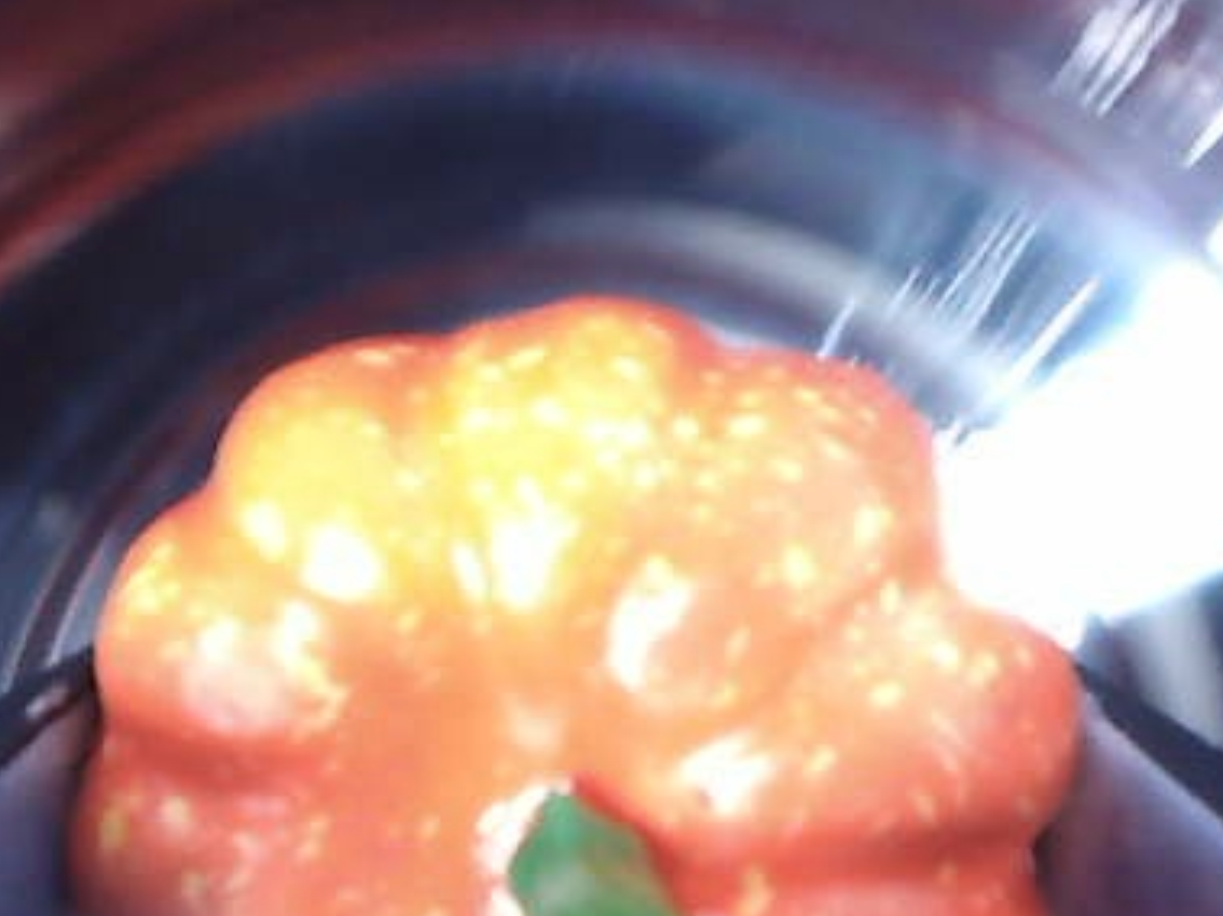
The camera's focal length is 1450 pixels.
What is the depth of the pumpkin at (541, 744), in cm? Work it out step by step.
Physical size: about 7.4 cm
Endpoints: (98, 744), (1069, 744)
Apparent size = 1069 - 98 = 971 px
Depth = focal length * physical size / apparent size = 1450 * 7.4 / 971 = 11.1 cm
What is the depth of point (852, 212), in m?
0.18
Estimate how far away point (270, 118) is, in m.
0.18
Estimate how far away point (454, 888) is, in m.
0.10
